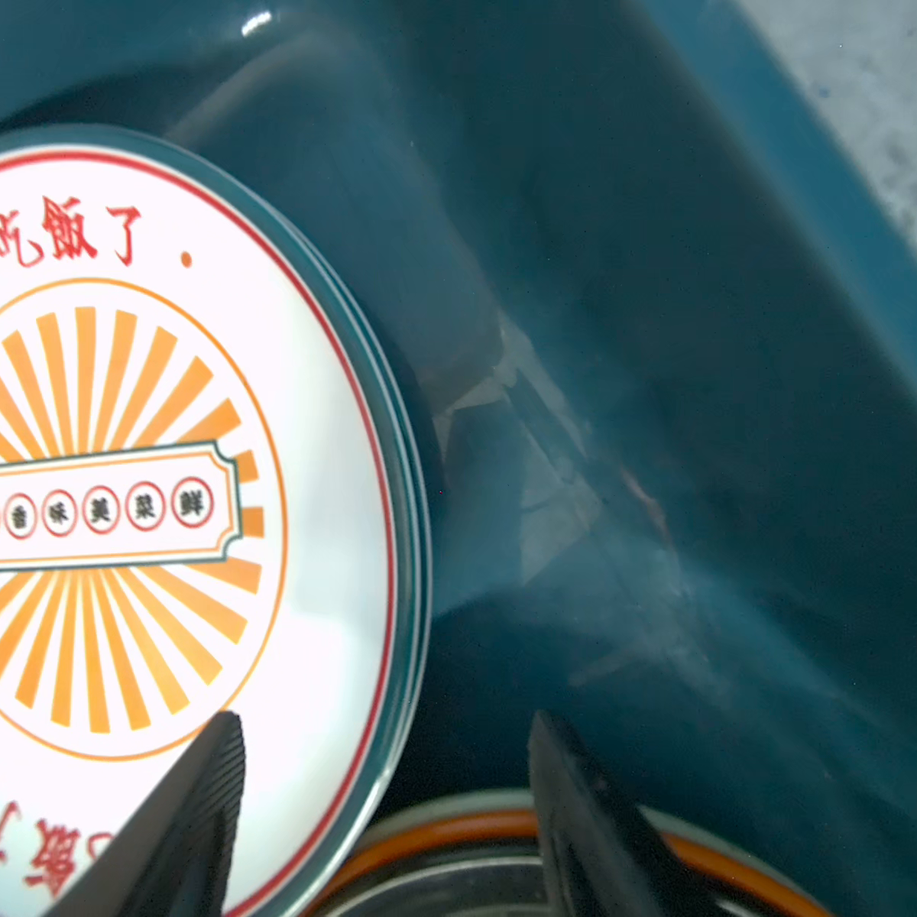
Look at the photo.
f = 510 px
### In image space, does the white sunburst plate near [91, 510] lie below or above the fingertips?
Above.

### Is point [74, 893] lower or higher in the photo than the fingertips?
Lower.

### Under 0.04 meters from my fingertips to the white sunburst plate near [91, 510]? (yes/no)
No.

